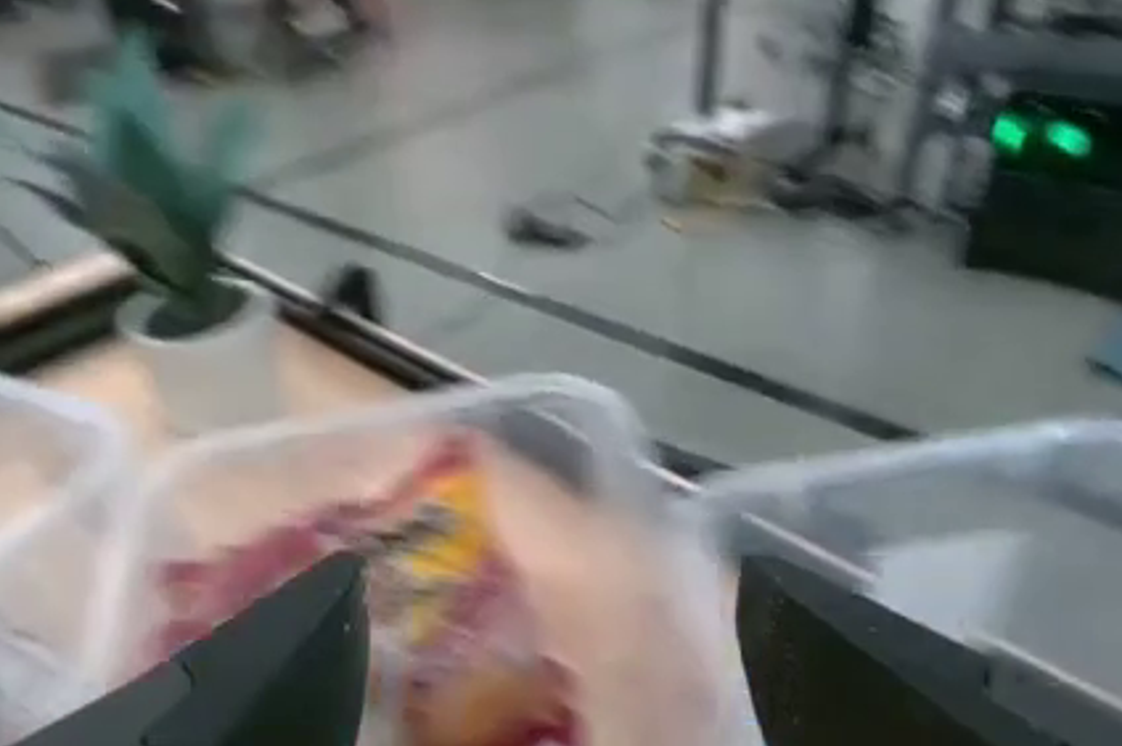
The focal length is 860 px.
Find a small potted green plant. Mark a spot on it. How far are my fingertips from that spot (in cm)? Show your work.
Where the fingertips would meet: at (562, 591), depth ≈ 10.9 cm
Small potted green plant: at (152, 197), depth ≈ 50.8 cm
Forward = object depth − fingertip depth = 50.8 − 10.9 = 39.9 cm
Right of the fingertips ≈ -20.6 cm
Down from the fingertips ≈ -16.7 cm
Total distance = √(forward² + right² + down²) = √(39.9² + (-20.6)² + (-16.7)²) = 47.9 cm
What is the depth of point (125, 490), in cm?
34.5
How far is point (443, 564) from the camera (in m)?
0.321
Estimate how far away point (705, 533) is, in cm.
28.1
